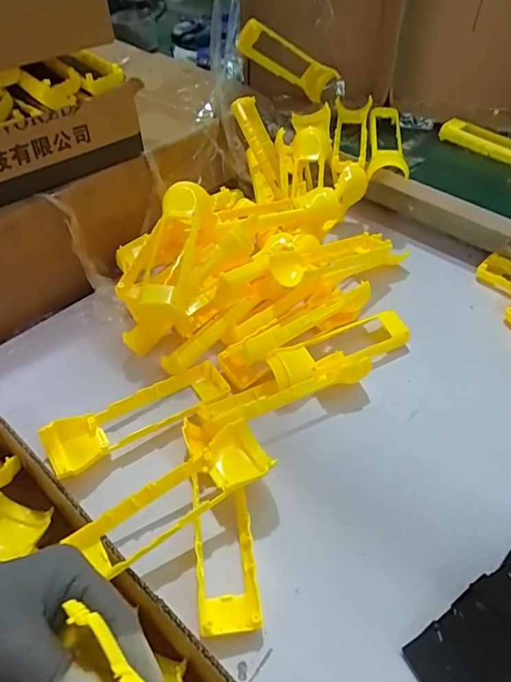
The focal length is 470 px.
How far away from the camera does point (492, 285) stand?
58.2cm

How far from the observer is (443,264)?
0.62 m

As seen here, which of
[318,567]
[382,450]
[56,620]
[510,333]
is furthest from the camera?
[510,333]

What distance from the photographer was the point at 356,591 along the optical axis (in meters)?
0.34

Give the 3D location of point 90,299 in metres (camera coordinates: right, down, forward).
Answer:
(-0.187, -0.047, 0.534)

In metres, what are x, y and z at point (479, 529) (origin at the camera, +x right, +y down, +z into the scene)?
(0.178, 0.150, 0.376)

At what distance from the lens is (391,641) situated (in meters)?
0.32

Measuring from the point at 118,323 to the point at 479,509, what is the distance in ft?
1.29

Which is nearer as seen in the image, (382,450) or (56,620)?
(56,620)

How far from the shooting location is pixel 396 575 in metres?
0.35

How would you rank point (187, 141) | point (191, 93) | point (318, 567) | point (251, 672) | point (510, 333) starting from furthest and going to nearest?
point (191, 93) > point (187, 141) > point (510, 333) > point (318, 567) > point (251, 672)

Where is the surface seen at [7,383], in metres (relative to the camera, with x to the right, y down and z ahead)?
(-0.244, 0.042, 0.464)

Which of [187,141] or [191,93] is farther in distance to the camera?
[191,93]

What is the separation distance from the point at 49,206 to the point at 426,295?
432 millimetres

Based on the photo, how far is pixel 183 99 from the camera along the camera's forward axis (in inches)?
26.84

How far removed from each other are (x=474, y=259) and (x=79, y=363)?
51.3 centimetres

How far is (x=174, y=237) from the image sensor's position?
1.794ft

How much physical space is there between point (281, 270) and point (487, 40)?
55.0 centimetres

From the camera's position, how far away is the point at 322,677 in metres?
0.31

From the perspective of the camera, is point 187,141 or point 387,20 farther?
point 387,20

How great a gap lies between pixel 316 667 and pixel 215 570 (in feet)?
0.30

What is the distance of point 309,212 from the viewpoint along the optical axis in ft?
1.82

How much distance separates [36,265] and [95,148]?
138 mm
